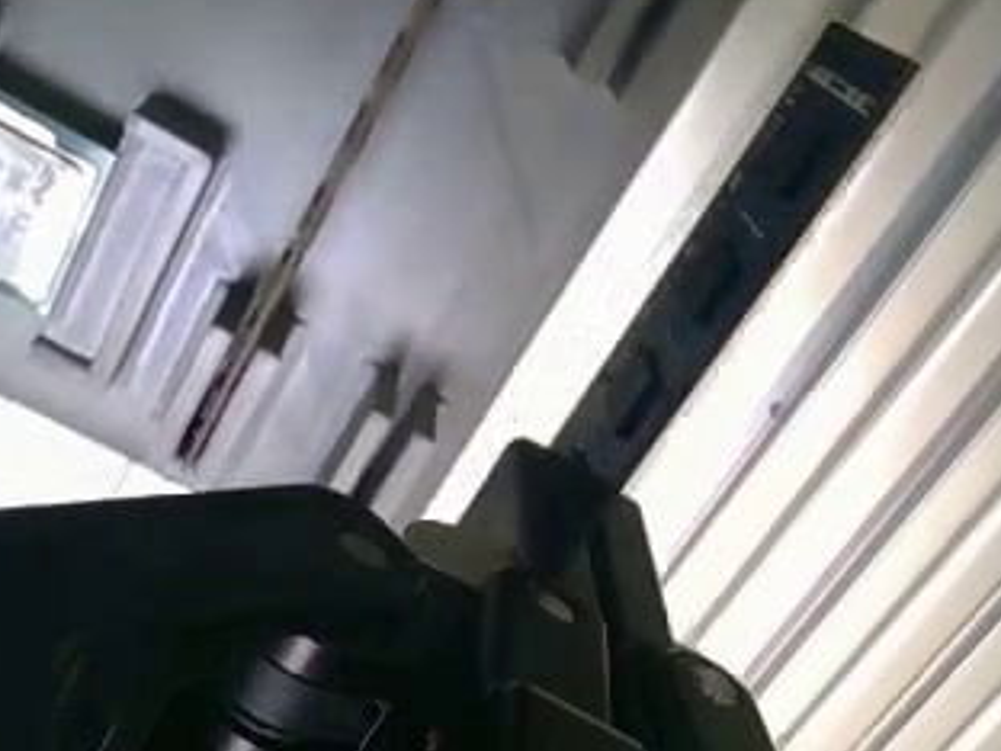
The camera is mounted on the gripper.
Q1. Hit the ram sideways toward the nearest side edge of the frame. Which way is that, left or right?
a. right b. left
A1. a

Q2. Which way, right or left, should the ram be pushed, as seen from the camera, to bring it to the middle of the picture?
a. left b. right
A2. a

